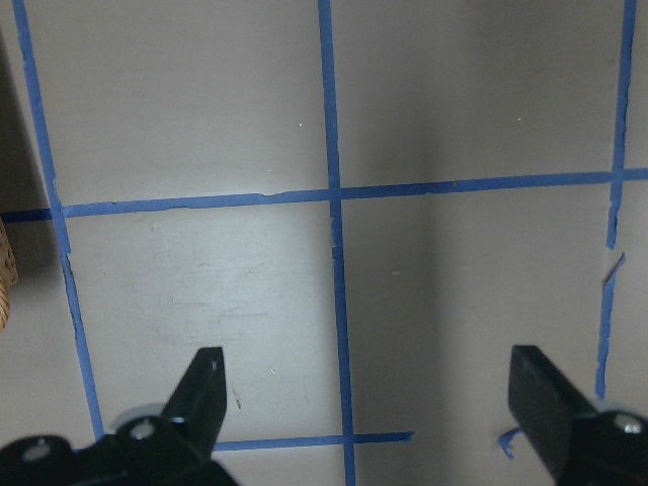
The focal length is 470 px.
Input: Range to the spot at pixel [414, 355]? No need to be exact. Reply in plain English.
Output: Seen from the camera, the spot at pixel [414, 355] lies at a depth of 0.43 m.
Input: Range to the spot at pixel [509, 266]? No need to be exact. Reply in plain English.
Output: Seen from the camera, the spot at pixel [509, 266] lies at a depth of 0.41 m.
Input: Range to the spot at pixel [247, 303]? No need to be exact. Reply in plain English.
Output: Seen from the camera, the spot at pixel [247, 303] lies at a depth of 0.42 m.
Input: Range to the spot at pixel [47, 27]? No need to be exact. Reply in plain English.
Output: Seen from the camera, the spot at pixel [47, 27] lies at a depth of 0.37 m.
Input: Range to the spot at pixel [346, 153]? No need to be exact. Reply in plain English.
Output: Seen from the camera, the spot at pixel [346, 153] lies at a depth of 0.39 m.
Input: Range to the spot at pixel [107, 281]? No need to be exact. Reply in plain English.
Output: Seen from the camera, the spot at pixel [107, 281] lies at a depth of 0.41 m.
